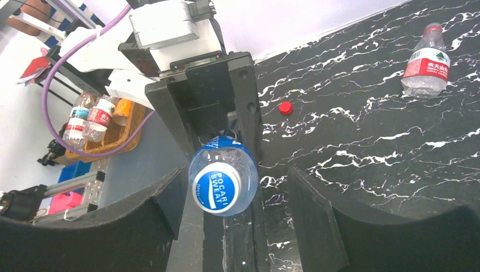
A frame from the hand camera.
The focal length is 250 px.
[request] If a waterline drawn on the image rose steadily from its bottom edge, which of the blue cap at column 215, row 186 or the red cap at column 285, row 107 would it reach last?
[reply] The red cap
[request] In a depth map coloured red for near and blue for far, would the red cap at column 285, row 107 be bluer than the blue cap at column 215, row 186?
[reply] Yes
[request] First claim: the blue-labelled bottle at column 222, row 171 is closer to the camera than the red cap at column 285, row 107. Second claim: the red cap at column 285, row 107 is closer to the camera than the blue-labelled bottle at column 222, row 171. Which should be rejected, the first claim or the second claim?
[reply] The second claim
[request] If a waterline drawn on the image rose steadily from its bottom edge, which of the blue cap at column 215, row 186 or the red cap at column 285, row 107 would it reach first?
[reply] The blue cap
